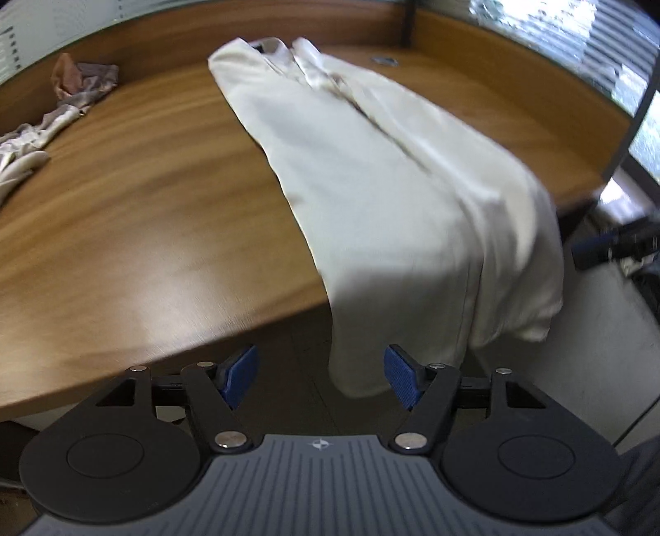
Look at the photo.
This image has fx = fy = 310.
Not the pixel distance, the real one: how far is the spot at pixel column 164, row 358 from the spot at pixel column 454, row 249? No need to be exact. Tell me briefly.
Best guess: 19 centimetres.
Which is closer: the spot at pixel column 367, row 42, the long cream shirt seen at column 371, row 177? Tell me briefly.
I'd say the long cream shirt seen at column 371, row 177.
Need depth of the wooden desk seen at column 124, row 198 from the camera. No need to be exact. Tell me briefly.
Estimated at 22 centimetres.
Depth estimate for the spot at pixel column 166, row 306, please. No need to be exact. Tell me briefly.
17 centimetres, roughly.
